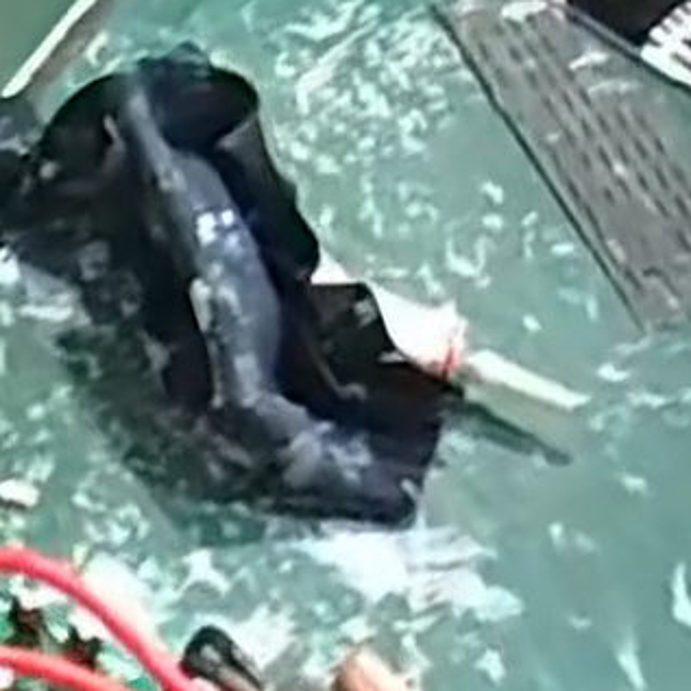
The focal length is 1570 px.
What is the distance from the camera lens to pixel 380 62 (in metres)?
0.56

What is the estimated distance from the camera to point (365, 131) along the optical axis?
544mm

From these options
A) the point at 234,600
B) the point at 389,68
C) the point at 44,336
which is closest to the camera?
the point at 234,600

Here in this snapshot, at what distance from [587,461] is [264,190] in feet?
0.41

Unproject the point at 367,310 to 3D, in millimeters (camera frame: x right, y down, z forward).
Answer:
(6, -10, 465)

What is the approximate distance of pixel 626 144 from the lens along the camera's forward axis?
55.1cm

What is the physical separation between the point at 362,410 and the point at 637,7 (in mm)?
215

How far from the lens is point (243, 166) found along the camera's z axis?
45.6 cm

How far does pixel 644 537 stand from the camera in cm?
46.7

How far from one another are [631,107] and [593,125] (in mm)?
17

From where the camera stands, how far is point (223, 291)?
430 mm

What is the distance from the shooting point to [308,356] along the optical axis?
0.46 metres

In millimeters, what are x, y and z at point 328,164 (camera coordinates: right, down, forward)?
(-6, -61, 534)

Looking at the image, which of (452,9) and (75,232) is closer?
(75,232)

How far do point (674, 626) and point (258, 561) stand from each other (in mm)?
116

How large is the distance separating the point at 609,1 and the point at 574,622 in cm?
25.1

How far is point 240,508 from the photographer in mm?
454

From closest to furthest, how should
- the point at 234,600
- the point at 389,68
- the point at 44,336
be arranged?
the point at 234,600 → the point at 44,336 → the point at 389,68

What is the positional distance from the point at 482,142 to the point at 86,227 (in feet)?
0.46

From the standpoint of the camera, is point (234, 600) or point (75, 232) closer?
point (234, 600)

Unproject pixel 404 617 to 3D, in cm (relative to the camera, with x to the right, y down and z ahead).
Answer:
(1.6, 7.5, 44.1)

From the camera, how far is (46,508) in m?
0.45

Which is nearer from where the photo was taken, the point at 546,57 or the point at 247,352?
the point at 247,352
